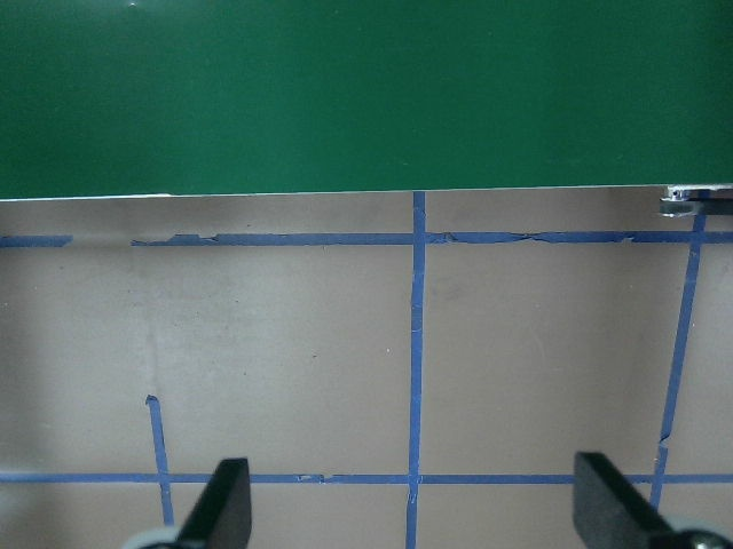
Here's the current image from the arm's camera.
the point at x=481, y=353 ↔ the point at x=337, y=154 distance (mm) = 230
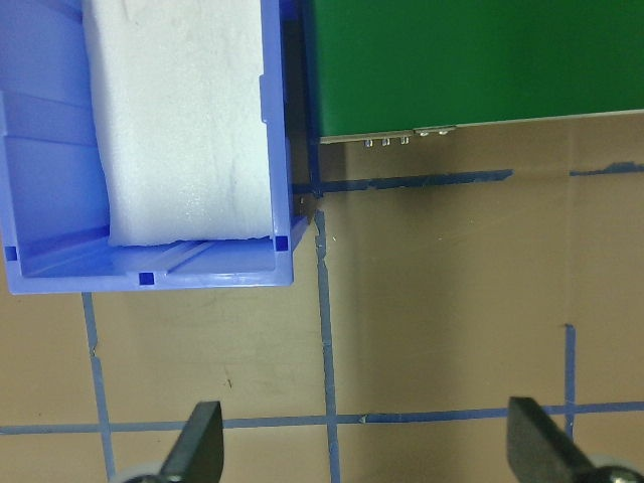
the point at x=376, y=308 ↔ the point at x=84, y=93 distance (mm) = 331
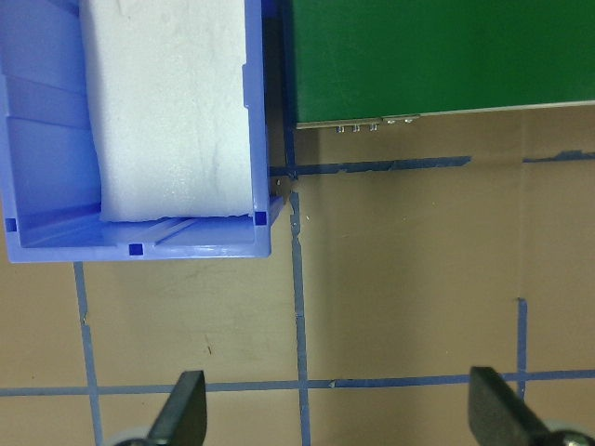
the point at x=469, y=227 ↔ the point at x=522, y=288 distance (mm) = 90
